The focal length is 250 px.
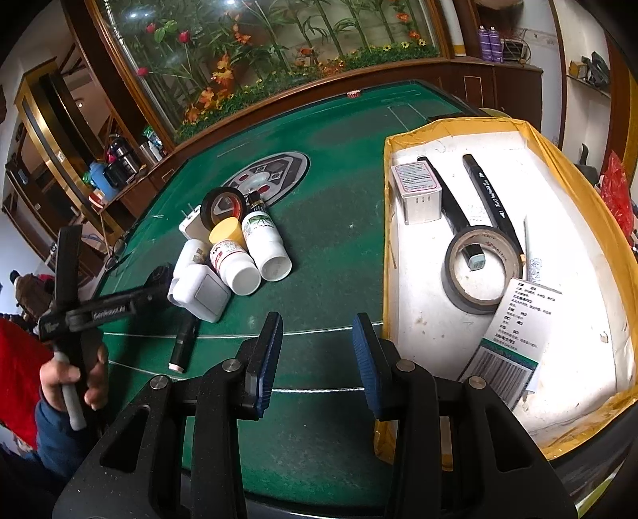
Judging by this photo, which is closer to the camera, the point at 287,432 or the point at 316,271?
the point at 287,432

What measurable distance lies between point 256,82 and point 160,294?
1397 millimetres

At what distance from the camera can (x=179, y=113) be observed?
120.7 cm

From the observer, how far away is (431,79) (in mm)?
967

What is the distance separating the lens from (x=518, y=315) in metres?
0.091

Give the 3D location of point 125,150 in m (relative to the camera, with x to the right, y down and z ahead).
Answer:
(-1.479, -0.861, 1.341)

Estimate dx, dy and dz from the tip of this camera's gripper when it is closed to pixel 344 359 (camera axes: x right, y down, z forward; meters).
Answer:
(0.019, 0.031, 0.031)

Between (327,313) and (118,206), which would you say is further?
(118,206)

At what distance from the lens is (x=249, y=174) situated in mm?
421

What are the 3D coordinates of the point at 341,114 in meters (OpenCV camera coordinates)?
(0.060, -0.335, 0.488)

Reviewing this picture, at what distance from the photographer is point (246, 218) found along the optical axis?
0.824ft

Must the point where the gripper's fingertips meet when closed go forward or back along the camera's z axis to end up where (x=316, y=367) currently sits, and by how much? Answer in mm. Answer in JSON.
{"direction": "forward", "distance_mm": 34}

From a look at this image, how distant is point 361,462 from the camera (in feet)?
0.362

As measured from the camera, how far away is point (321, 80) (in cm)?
105.5

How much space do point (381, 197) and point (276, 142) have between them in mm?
345

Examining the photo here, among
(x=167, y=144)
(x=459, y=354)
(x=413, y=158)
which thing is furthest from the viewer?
(x=167, y=144)

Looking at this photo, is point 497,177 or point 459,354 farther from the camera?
point 497,177

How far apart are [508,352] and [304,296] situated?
160mm

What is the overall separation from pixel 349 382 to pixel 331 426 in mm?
33

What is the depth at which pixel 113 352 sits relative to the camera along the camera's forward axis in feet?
0.813

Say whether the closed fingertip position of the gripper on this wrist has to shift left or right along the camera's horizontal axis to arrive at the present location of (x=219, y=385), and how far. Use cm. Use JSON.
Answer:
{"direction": "left", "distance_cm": 3.1}

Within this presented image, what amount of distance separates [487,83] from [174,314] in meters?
1.600

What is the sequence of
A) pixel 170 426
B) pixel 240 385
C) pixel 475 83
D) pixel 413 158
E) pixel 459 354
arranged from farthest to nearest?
pixel 475 83, pixel 413 158, pixel 459 354, pixel 240 385, pixel 170 426

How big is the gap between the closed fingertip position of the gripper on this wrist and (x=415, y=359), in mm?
67

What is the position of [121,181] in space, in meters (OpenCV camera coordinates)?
(-1.467, -0.600, 1.353)

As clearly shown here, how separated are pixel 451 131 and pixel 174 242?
1.430ft

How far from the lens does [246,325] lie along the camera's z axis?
20.7 centimetres
